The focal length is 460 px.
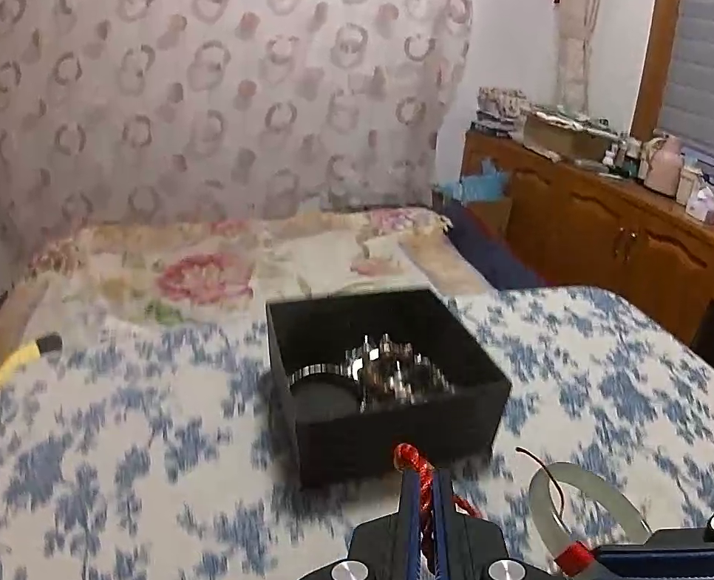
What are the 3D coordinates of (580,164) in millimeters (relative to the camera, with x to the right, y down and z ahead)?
(876, -545, 1644)

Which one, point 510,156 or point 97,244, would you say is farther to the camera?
point 510,156

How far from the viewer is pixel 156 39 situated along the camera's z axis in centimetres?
161.6

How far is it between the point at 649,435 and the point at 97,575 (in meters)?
0.392

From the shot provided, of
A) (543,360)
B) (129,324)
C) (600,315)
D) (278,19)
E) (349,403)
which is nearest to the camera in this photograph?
(349,403)

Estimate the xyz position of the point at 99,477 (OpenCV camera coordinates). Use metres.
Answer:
(-0.171, 0.109, 0.240)

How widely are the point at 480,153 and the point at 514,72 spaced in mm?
554

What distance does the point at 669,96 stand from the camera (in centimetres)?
157.0

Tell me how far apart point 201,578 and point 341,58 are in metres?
2.123

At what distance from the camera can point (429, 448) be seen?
0.839 feet

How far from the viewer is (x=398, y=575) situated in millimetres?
73

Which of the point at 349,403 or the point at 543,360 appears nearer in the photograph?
the point at 349,403

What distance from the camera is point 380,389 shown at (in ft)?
0.997

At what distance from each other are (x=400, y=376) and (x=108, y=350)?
26.0cm

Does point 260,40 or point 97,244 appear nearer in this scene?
point 97,244

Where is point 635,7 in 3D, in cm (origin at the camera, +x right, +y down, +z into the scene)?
(121.1, -144.0, 156.0)

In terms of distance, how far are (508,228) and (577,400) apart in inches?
71.94

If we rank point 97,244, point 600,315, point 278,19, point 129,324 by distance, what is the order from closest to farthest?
point 600,315
point 129,324
point 97,244
point 278,19

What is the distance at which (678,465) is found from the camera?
0.257 m

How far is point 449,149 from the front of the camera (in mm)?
2318

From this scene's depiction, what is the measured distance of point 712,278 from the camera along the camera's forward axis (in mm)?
1084

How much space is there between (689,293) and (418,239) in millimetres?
892

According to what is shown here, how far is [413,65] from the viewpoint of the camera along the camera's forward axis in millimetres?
2017
